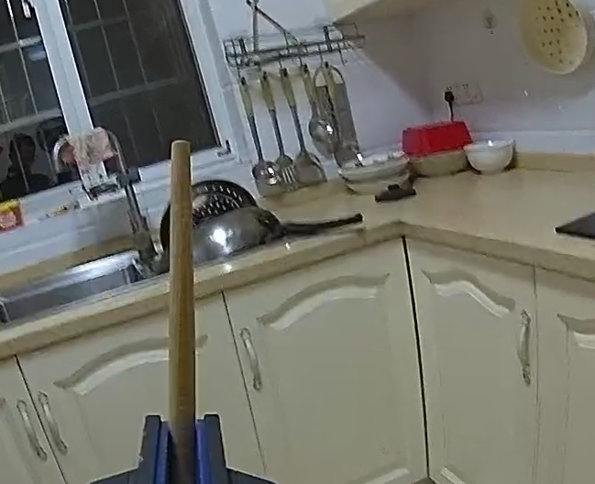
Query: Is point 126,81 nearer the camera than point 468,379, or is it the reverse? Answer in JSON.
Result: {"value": "point 468,379"}
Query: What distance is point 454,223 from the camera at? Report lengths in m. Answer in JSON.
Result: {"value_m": 1.12}
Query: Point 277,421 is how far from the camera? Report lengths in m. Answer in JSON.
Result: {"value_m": 1.20}
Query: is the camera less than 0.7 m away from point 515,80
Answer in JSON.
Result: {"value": false}
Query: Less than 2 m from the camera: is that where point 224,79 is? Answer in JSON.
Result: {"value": true}
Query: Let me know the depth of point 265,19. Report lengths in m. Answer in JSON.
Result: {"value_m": 1.66}
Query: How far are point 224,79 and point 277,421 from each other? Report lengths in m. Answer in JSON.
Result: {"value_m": 1.02}
